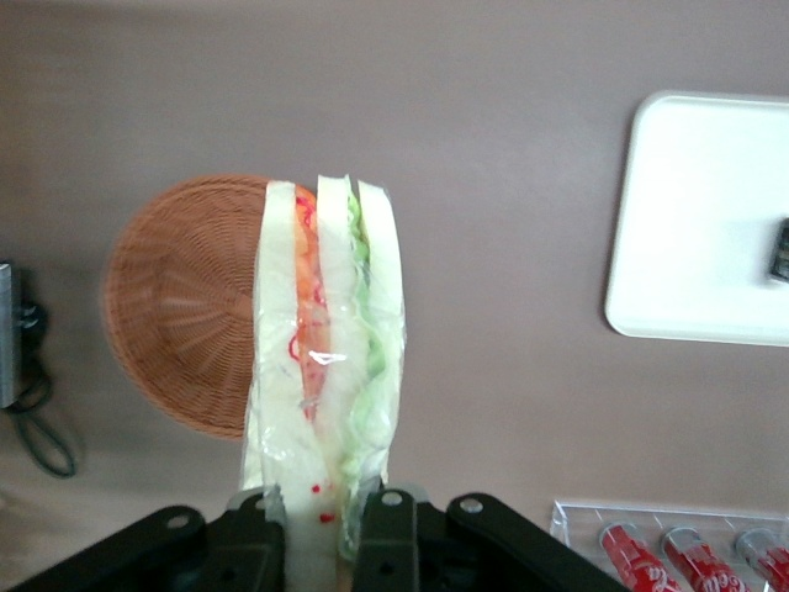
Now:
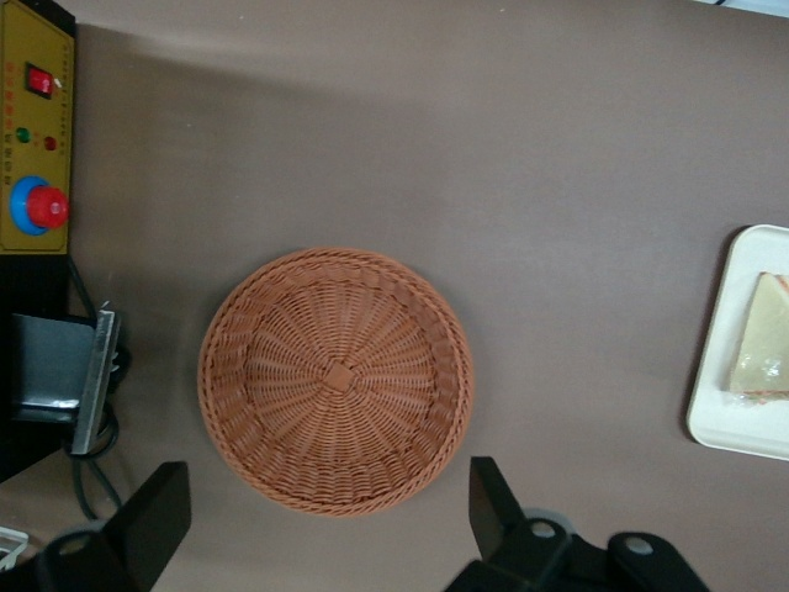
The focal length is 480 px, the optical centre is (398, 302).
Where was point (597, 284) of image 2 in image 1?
[498, 182]
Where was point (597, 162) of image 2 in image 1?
[483, 50]
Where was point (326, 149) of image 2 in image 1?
[198, 75]
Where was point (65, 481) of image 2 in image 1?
[13, 437]
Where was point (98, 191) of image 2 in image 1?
out of view
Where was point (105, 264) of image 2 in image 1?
[2, 223]
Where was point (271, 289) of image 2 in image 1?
[163, 226]
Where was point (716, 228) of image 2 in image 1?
[618, 107]
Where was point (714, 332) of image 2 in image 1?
[625, 218]
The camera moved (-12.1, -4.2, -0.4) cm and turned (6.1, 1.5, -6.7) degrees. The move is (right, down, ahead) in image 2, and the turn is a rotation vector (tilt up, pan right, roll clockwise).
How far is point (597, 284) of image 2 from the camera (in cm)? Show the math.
Match in image 1: (498, 182)
Lens distortion: small
Without the rotation = (498, 182) rotated by (-6.1, -1.5, 6.7) degrees = (493, 247)
Parallax in x = 493 - 597 = -104 px
Pixels from centre = 493 - 398 = 95 px
Depth = (focal length · move right - pixels from centre · move ahead) / parallax = (480 · (-12.1) - 95 · (-0.4)) / (-104) = (-5808 - (-38)) / (-104) = -5770 / (-104) = 55.5 cm
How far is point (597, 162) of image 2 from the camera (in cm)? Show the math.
Match in image 1: (483, 50)
Lens distortion: small
Without the rotation = (483, 50) rotated by (-6.1, -1.5, 6.7) degrees = (491, 123)
Parallax in x = 491 - 597 = -106 px
Pixels from centre = 491 - 398 = 93 px
Depth = (focal length · move right - pixels from centre · move ahead) / parallax = (480 · (-12.1) - 93 · (-0.4)) / (-106) = (-5808 - (-37.2)) / (-106) = -5770.8 / (-106) = 54.4 cm
